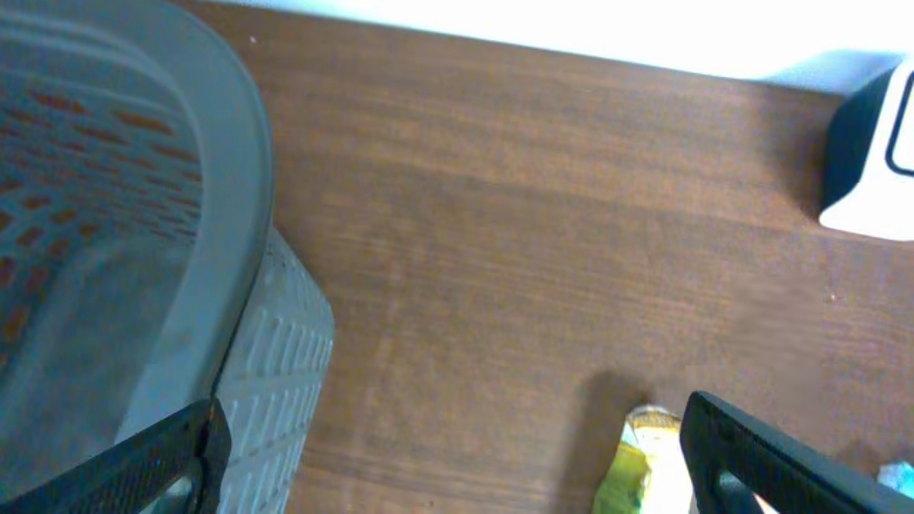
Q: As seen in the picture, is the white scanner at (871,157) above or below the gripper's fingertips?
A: Above
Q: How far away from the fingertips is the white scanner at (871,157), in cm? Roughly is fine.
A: 43 cm
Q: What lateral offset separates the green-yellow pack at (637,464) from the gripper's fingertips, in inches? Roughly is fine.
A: Right by 5 in
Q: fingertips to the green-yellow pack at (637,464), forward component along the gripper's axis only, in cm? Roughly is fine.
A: 17 cm
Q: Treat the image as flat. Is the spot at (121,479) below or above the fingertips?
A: Below
